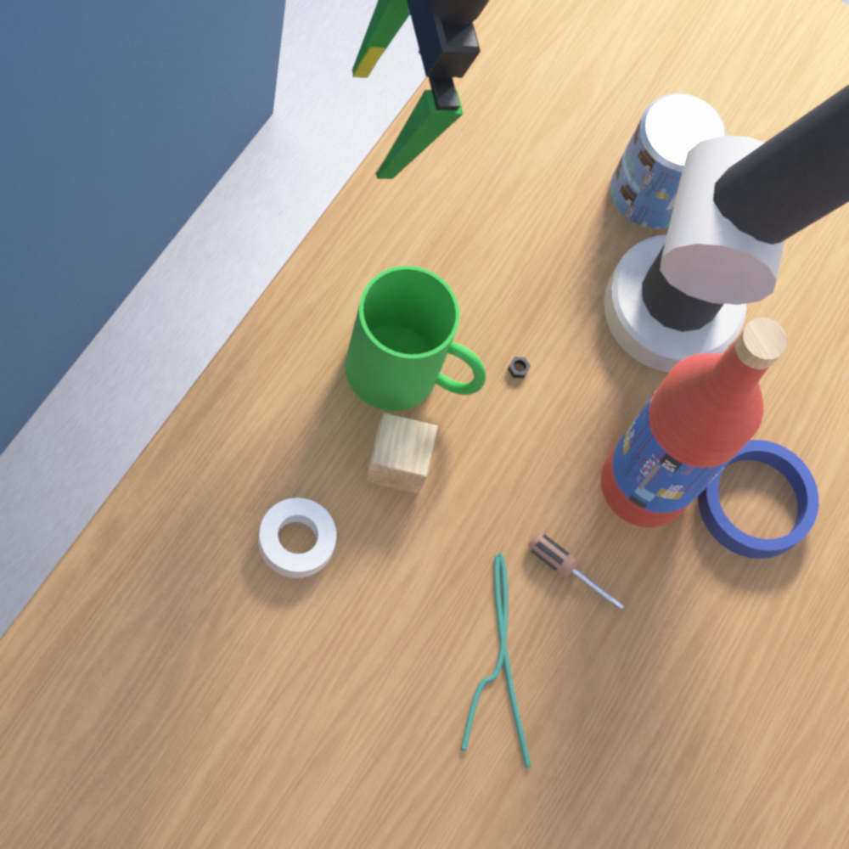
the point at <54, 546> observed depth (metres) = 2.14
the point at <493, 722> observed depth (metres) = 1.31
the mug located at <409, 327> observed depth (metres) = 1.41
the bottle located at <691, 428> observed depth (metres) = 1.20
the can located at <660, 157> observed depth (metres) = 1.38
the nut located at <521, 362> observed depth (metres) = 1.41
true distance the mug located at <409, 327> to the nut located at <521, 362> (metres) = 0.10
